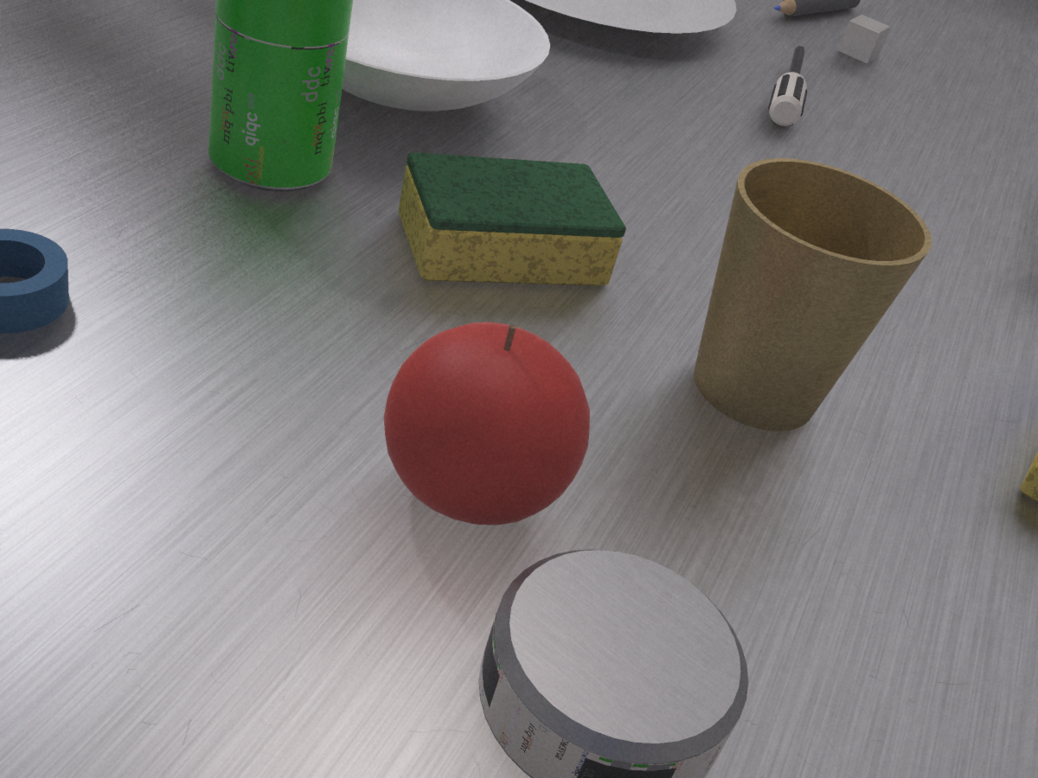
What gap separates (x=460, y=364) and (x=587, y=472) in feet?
0.33

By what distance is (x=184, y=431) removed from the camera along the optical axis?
445mm

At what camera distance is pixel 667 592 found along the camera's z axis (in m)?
0.39

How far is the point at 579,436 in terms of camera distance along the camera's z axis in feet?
1.35

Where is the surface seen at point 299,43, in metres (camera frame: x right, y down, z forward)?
(-0.106, -0.167, 0.546)

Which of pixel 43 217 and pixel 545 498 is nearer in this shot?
pixel 545 498

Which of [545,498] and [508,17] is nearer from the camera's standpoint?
[545,498]

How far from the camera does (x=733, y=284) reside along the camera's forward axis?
1.624 feet

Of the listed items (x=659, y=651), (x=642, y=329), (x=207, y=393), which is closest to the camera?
(x=659, y=651)

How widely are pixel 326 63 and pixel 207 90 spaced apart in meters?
0.14

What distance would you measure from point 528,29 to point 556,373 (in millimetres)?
411

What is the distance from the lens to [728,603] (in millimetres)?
436

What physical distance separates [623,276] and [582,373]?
97 millimetres

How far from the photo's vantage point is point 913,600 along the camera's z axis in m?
0.46

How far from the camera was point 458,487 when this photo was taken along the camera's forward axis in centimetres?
40.1

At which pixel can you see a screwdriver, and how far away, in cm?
(789, 93), 80.6 cm

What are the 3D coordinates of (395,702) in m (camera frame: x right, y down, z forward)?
(-0.040, 0.103, 0.370)

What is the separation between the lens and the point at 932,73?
0.98m

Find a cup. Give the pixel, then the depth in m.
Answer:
[800, 289], 0.470 m
